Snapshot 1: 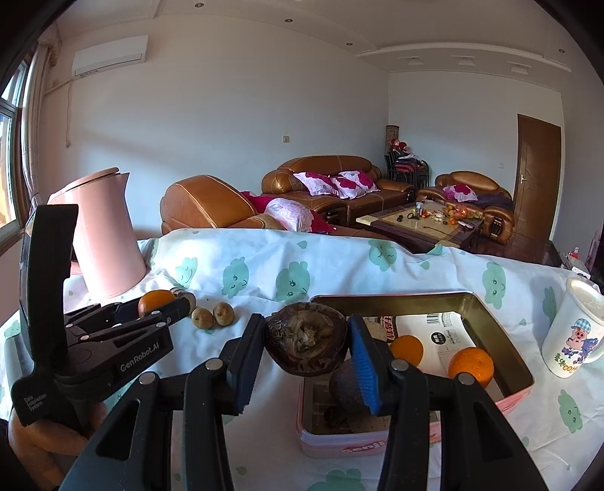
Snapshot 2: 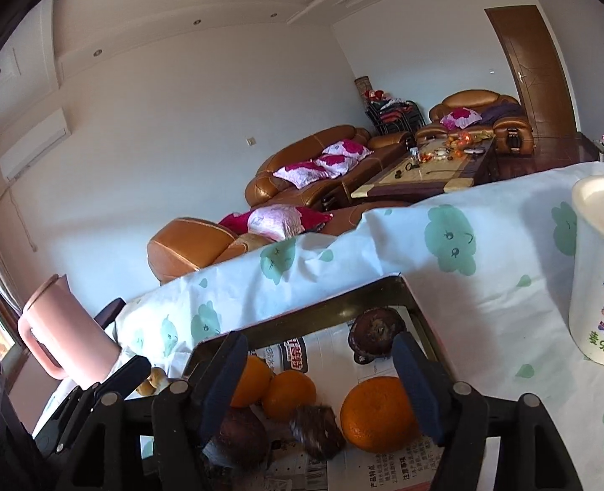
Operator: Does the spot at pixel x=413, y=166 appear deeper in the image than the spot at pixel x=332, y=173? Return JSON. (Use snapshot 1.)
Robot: {"answer": true}
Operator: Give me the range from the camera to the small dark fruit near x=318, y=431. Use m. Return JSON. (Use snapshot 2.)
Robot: {"answer_m": 0.12}
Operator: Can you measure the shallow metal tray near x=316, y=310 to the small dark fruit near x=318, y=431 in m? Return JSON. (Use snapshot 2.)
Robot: {"answer_m": 0.10}
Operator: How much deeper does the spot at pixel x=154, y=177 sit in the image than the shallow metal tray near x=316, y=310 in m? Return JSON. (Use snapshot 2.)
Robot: {"answer_m": 1.91}
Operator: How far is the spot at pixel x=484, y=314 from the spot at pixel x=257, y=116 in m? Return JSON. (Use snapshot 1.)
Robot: {"answer_m": 2.80}
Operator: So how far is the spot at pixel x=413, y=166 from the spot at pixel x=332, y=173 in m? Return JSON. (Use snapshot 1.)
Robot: {"answer_m": 1.61}
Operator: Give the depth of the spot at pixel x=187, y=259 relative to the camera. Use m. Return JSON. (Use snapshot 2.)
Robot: {"answer_m": 1.16}
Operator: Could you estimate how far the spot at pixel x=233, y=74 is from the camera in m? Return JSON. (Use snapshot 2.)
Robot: {"answer_m": 2.54}
